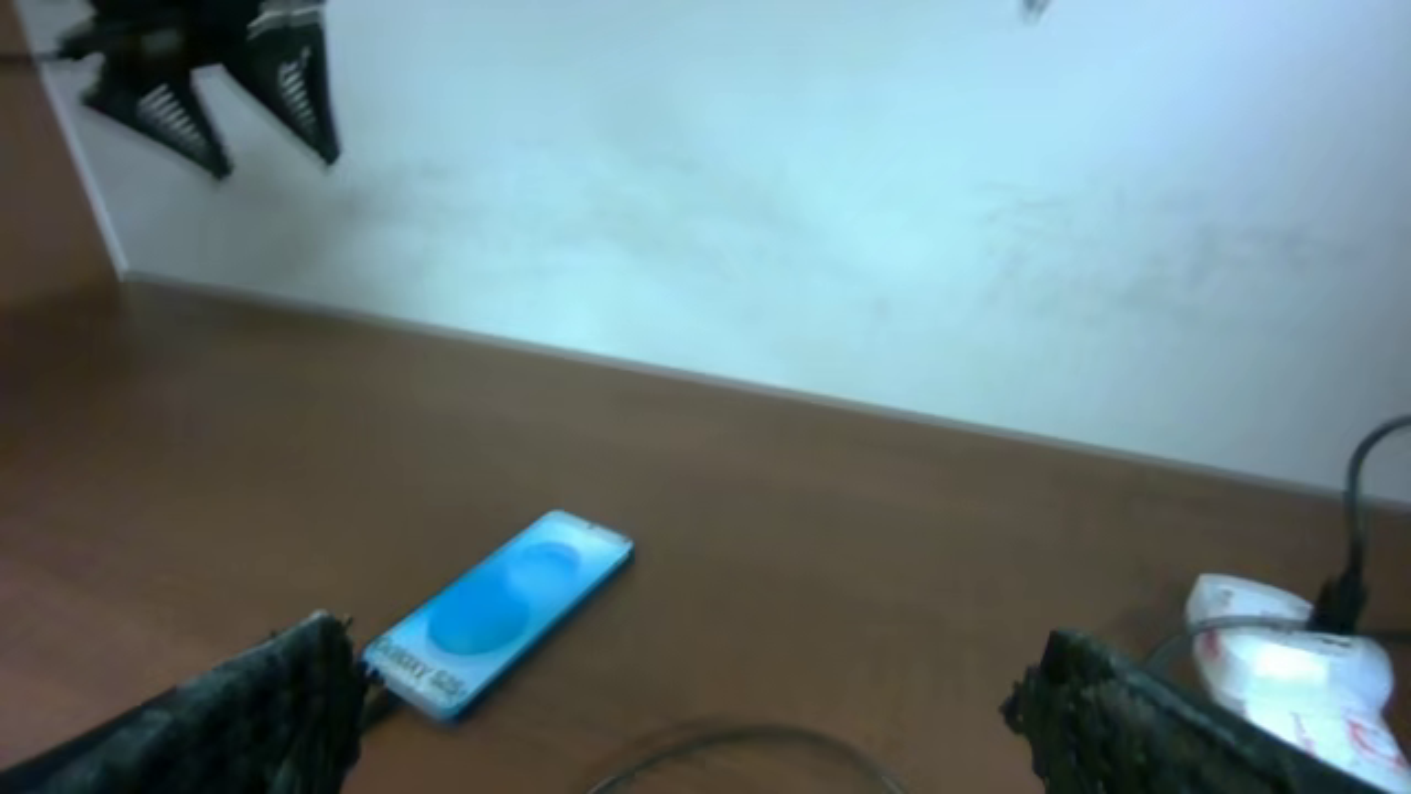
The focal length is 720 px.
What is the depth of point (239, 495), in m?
0.51
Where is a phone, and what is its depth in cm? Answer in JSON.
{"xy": [457, 642], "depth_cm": 38.5}
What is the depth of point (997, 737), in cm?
35.1
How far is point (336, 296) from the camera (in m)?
0.84
